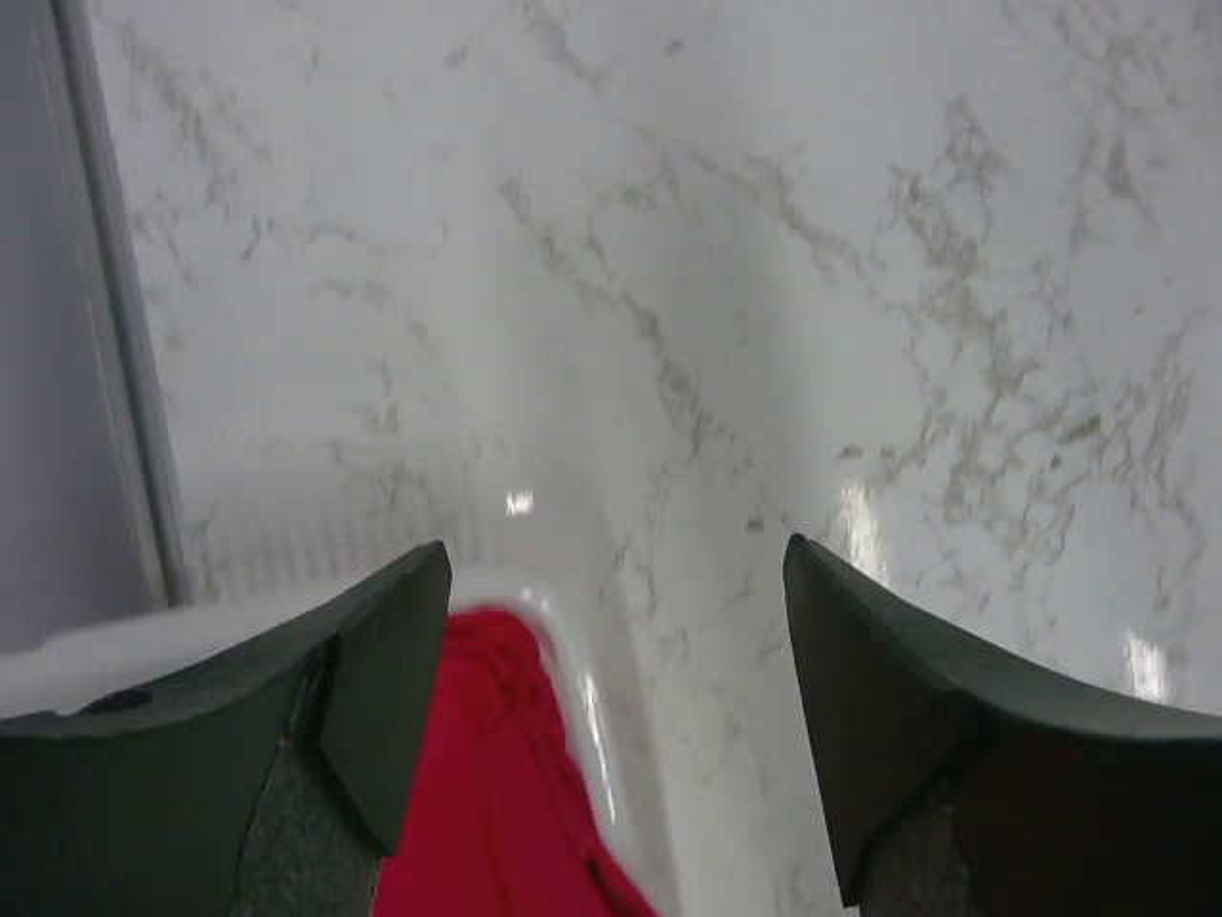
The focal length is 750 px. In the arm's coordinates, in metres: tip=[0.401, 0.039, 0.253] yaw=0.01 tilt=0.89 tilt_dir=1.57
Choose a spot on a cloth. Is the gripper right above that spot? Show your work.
Cloth: at (499, 839)
Spot straight below the gripper: (613, 501)
Gap right in the image ≈ -0.055 m
Gap up in the image ≈ -0.157 m
Image right, in the arm's axes = (cos(yaw), sin(yaw)) = (cos(0.01), sin(0.01)) = (1.000, 0.010)
Image up, in the arm's axes = (-sin(yaw), cos(yaw)) = (-0.010, 1.000)
Move = gap right * image right + gap up * image up = -0.055 * (1.000, 0.010) + (-0.157) * (-0.010, 1.000) = (-0.053, -0.158) m
Target = tip + move = (0.401, 0.039) + (-0.053, -0.158) = (0.348, -0.119) m
Distance to move = sqrt((-0.053)^2 + (-0.158)^2) = 0.167 m
Lined up (within 0.02 m)? 0.167 >= 0.02, so no
